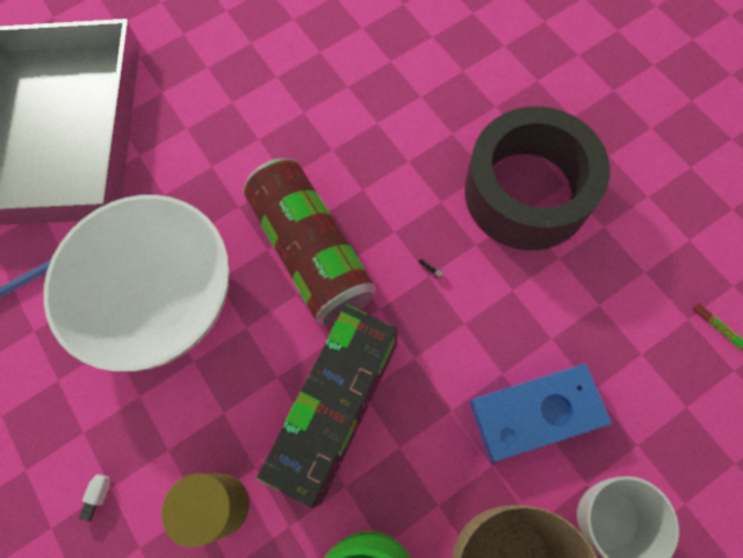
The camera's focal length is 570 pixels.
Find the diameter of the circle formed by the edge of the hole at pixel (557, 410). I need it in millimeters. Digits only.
23
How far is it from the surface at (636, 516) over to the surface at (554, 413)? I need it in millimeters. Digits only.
88
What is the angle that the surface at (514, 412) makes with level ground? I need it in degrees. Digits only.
0
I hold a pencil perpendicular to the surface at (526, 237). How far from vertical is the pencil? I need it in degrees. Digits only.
90
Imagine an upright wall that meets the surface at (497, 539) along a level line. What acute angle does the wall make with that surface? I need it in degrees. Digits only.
90
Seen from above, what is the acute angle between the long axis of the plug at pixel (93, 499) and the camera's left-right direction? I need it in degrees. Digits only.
74
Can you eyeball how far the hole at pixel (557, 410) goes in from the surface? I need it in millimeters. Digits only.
9
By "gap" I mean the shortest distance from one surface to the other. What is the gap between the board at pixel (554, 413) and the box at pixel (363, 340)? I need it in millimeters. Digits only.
69
